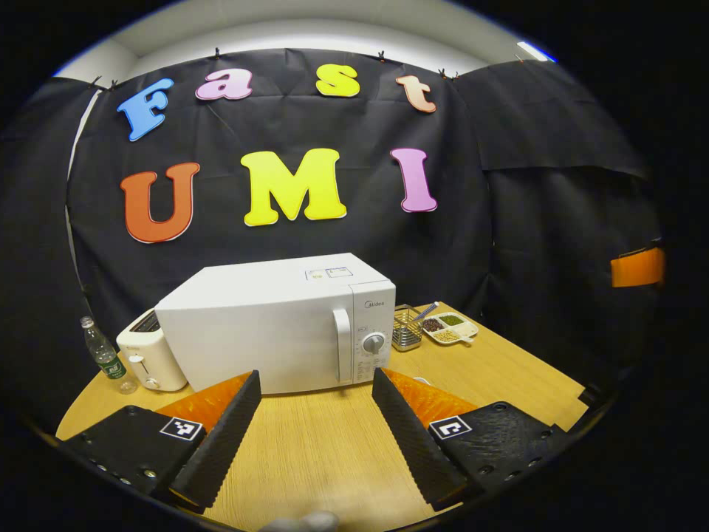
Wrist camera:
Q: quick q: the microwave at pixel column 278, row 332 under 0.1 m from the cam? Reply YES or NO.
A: NO.
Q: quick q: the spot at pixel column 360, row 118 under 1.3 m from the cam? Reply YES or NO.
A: YES.
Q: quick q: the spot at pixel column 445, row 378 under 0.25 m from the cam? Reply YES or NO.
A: NO.
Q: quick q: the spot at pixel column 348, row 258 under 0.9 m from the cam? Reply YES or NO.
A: YES.
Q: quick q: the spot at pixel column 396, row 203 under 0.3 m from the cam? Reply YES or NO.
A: NO.
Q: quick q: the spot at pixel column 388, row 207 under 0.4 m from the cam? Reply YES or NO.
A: NO.
